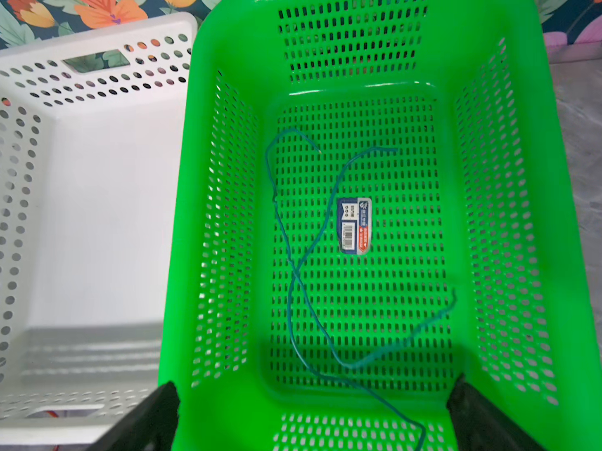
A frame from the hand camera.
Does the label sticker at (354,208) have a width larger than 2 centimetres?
yes
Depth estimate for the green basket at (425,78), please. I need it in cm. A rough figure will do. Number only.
29
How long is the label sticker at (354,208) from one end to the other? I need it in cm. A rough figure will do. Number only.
5
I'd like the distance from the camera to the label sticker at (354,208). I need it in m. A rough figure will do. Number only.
0.28
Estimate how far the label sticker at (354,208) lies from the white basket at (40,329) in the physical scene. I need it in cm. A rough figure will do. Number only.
37
